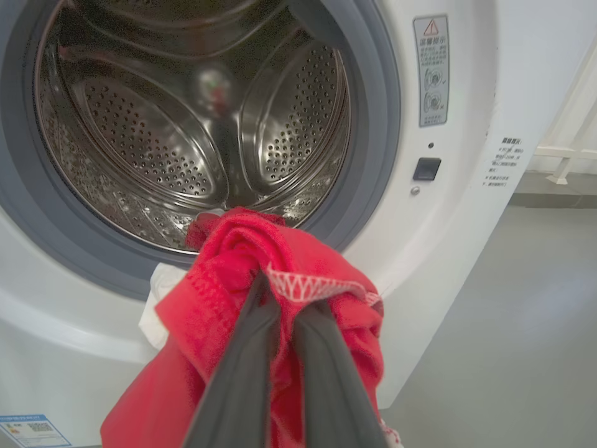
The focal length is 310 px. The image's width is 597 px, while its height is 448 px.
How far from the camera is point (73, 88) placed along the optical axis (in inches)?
17.99

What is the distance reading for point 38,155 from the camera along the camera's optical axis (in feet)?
0.788

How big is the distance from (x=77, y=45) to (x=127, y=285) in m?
0.383

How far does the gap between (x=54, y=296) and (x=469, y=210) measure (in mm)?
403

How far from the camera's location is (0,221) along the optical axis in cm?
22.3

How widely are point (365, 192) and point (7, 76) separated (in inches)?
11.03

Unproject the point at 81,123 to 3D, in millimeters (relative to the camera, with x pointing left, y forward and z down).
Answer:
(369, 485, -171)

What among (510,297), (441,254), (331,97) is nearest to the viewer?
(441,254)

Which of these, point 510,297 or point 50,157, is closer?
point 50,157

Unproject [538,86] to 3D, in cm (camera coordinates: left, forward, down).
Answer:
(-18.7, 23.2, -10.7)

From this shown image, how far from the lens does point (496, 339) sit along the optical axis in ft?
2.274

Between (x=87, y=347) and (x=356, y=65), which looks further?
(x=87, y=347)

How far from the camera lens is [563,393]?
0.595m

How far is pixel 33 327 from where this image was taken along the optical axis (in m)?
0.272

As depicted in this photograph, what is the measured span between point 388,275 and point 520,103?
0.196 metres

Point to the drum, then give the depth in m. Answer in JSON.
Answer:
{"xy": [148, 136], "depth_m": 0.539}

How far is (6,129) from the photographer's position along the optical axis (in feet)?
0.629

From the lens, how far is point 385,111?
23.6 centimetres
